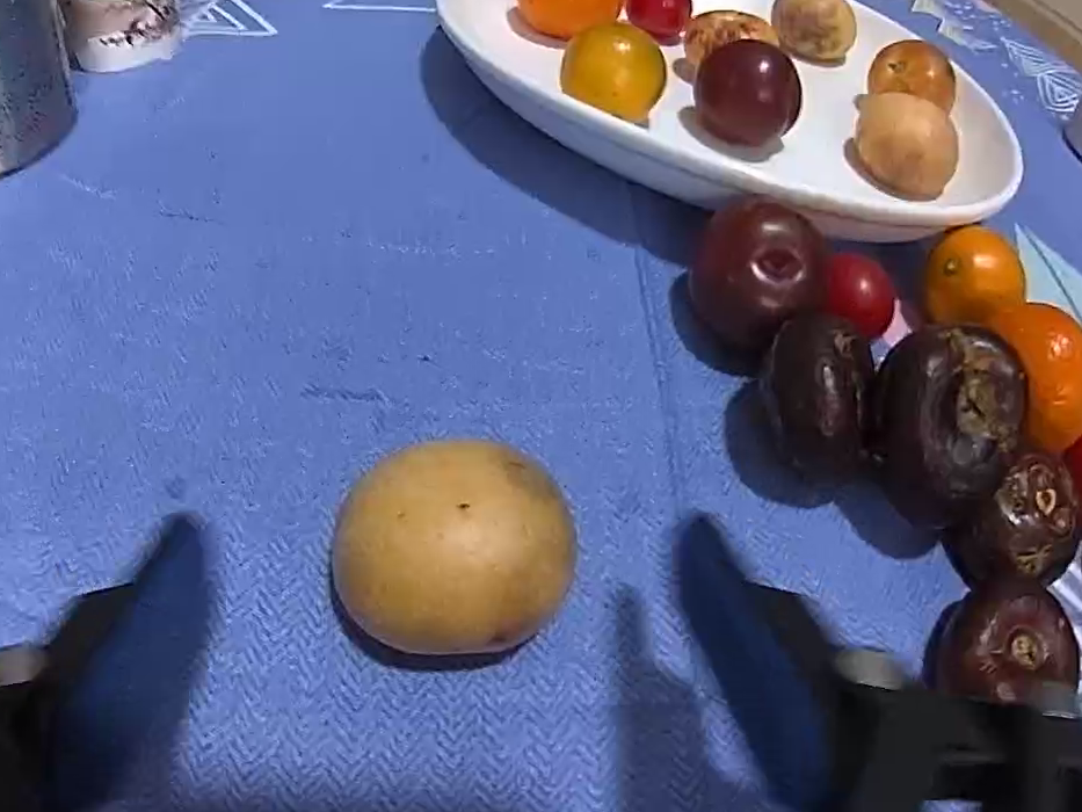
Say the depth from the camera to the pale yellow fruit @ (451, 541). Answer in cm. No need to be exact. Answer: It's 11 centimetres away.
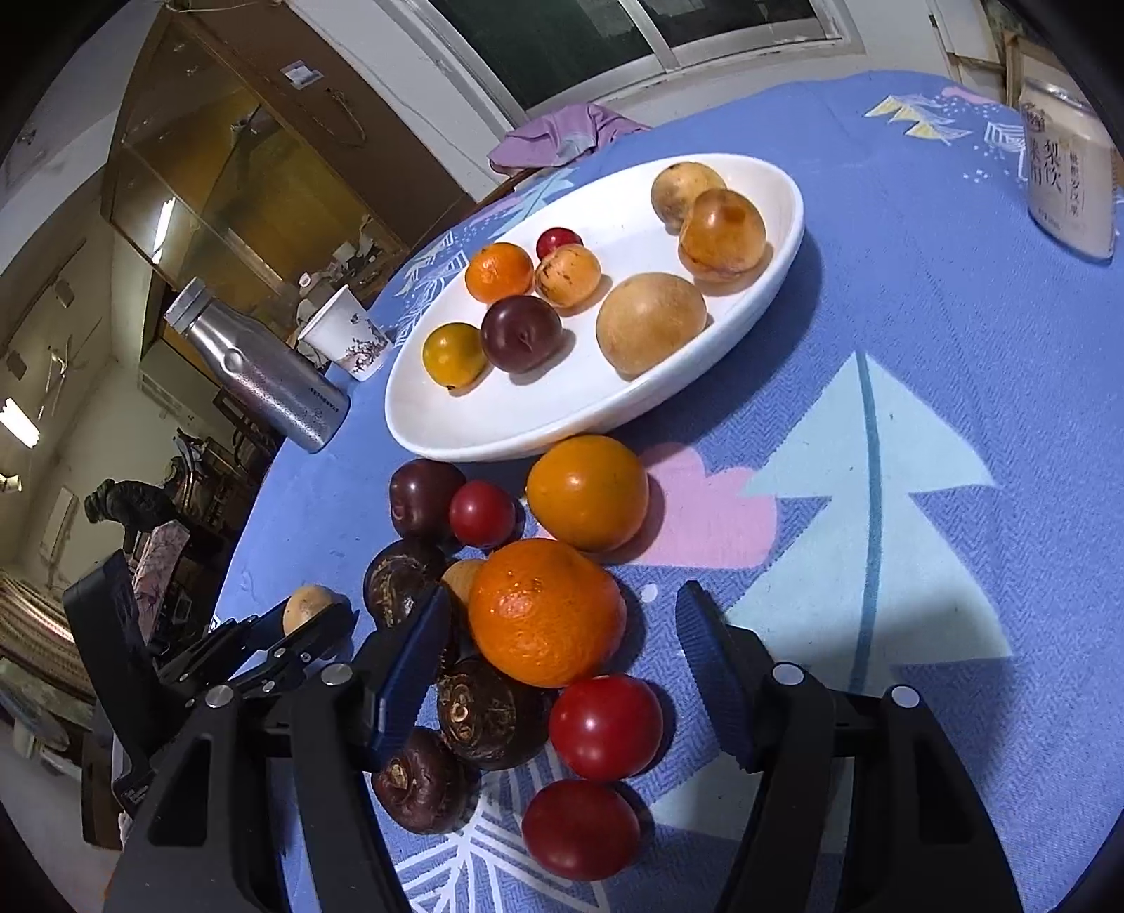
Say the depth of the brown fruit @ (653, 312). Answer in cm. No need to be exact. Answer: It's 14 centimetres away.
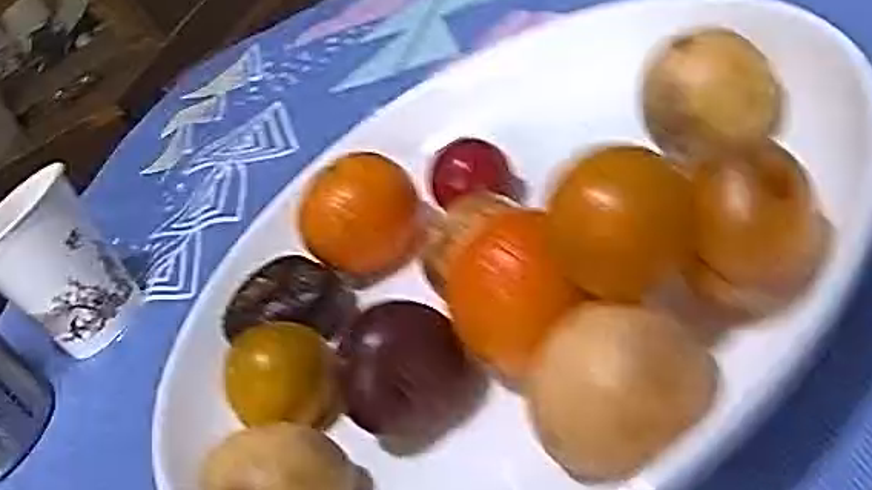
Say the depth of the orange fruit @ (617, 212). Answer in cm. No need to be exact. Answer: It's 22 centimetres away.
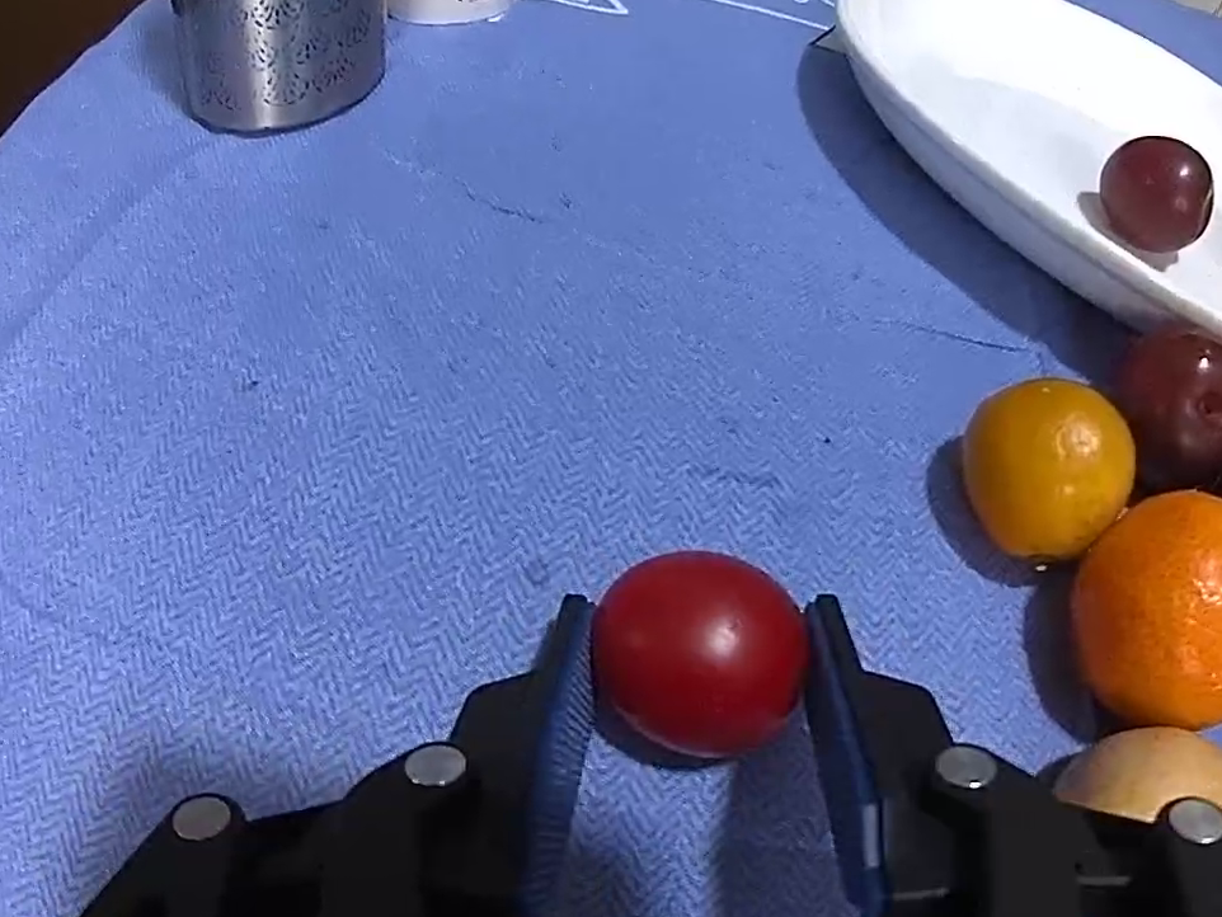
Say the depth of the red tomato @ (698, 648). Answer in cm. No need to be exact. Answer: It's 10 centimetres away.
